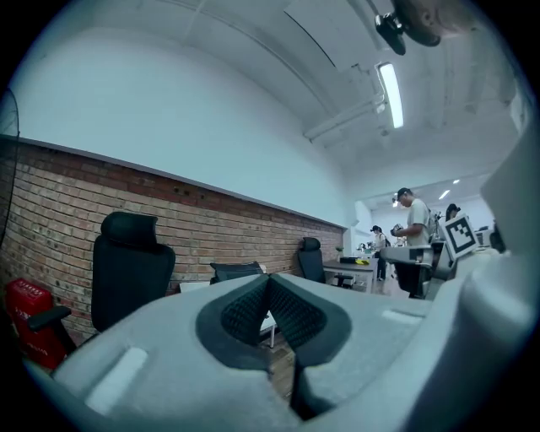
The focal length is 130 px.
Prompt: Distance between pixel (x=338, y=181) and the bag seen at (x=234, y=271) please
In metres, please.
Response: 2.89 m.

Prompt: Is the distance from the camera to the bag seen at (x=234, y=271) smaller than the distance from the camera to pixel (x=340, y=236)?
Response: Yes.

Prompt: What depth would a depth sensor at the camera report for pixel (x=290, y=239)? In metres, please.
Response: 1.47 m.

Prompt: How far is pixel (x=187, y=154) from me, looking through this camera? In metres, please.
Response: 0.71 m.

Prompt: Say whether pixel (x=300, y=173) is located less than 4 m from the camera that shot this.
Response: Yes.

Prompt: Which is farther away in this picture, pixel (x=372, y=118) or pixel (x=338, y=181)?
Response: Pixel (x=338, y=181).

